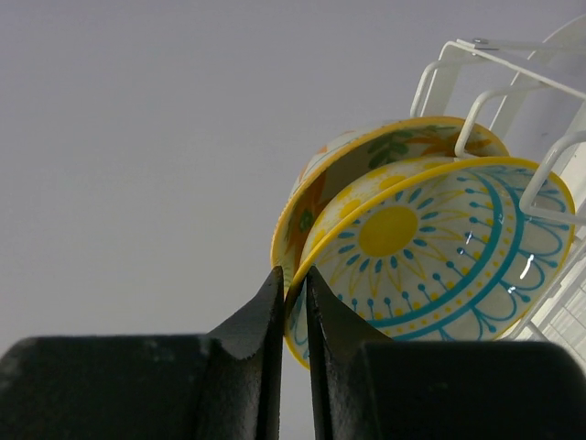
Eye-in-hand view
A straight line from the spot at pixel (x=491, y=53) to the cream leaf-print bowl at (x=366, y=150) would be 7.7 cm long.
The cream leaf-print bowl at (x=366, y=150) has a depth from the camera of 15.4 cm.
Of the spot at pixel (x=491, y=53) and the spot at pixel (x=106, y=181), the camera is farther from the spot at pixel (x=106, y=181).
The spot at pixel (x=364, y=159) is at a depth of 15.6 cm.
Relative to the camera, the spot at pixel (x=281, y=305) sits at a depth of 12.2 cm.
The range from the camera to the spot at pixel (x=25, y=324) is 40.1 cm.
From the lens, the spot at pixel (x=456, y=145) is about 14.8 cm away.
